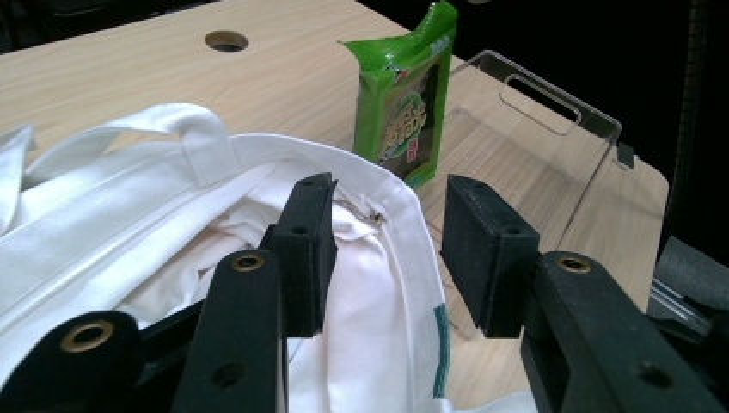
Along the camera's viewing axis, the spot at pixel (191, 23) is 45.2 cm out.
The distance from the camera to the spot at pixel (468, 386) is 25.0 cm.
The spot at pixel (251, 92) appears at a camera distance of 39.3 cm.
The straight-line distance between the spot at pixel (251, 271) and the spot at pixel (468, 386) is 22.8 cm.
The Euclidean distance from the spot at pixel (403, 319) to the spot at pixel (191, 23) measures 44.2 cm.
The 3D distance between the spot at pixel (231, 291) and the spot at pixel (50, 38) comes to 104.8 cm.
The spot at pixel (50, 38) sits 79.7 cm from the camera.
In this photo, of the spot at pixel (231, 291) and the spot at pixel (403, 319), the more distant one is the spot at pixel (403, 319).
